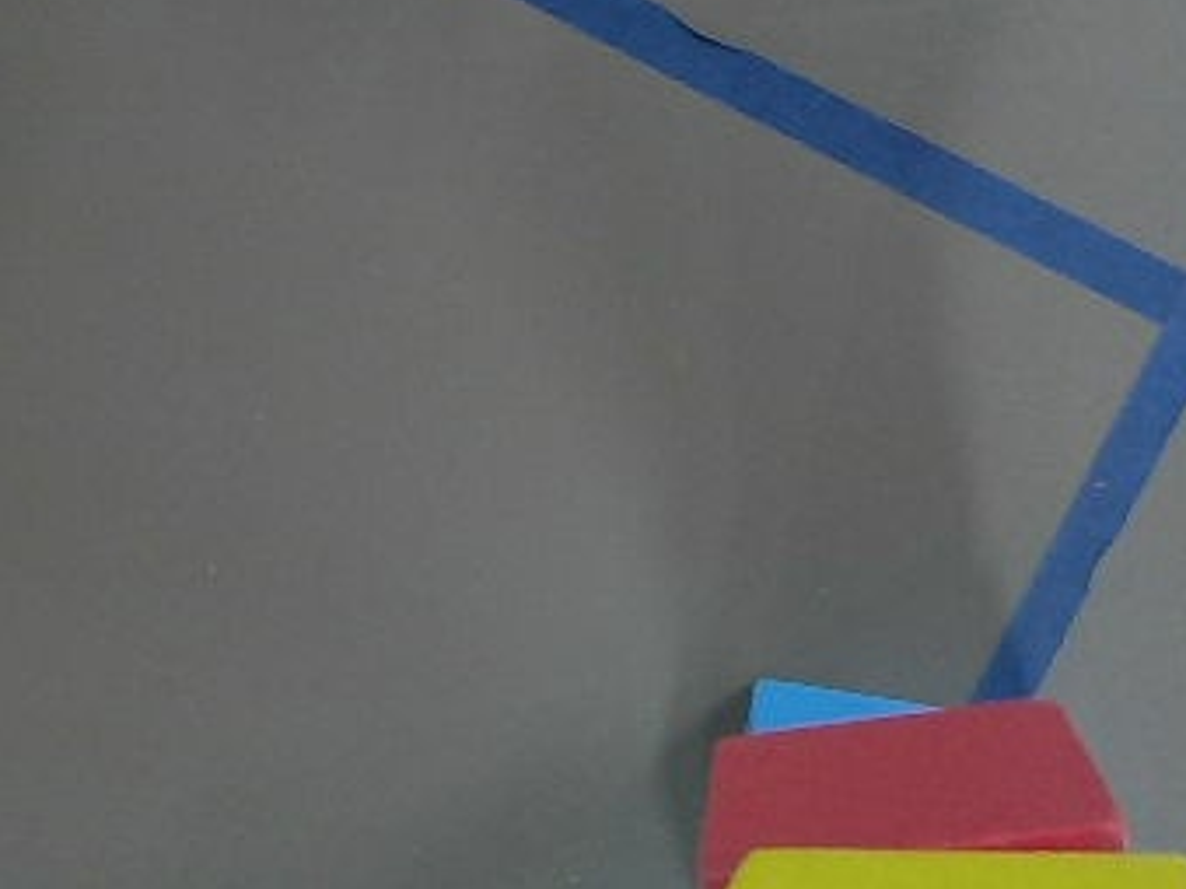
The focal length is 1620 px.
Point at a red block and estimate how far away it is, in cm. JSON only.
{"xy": [998, 775], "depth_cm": 21.5}
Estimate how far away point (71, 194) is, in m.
0.268
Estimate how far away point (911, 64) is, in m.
0.271
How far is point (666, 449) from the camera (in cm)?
27.5
